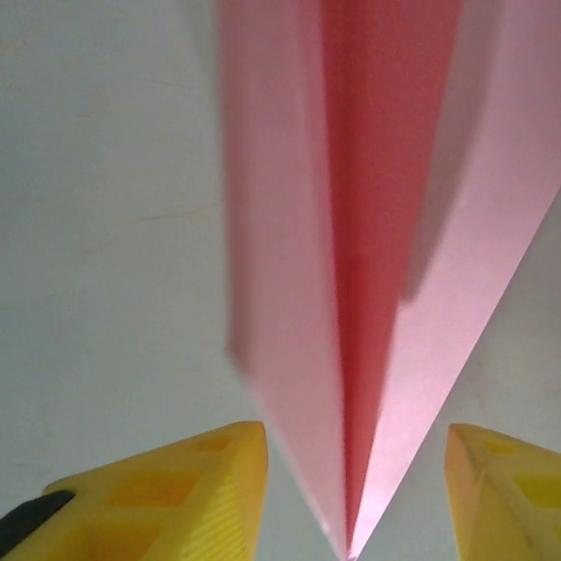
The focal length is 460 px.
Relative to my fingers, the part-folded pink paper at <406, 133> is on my right.
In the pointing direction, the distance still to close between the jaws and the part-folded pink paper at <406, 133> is 2.4 inches.
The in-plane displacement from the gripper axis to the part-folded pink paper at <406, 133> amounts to 0.5 inches right and 2.0 inches up.
